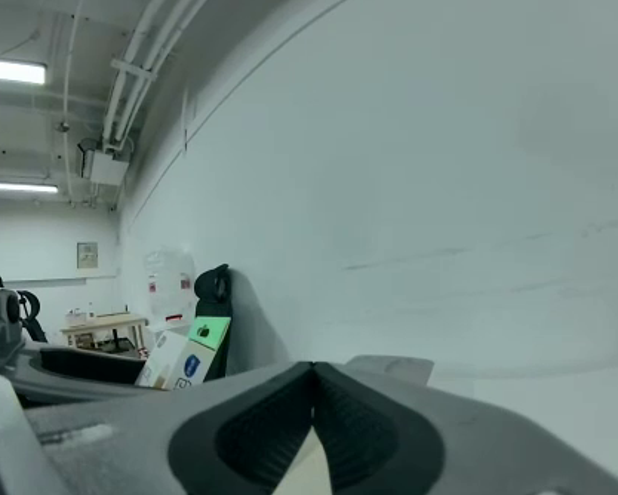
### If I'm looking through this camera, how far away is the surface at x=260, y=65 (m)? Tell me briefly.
Maybe 0.988 meters.

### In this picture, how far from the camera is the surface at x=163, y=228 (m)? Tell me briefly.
I'd say 1.816 meters.

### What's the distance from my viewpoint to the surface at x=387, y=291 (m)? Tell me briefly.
Around 0.581 meters.

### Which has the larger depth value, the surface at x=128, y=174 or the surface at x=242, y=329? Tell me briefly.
The surface at x=128, y=174 is further away.

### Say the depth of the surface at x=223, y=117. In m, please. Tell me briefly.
Around 1.187 meters.

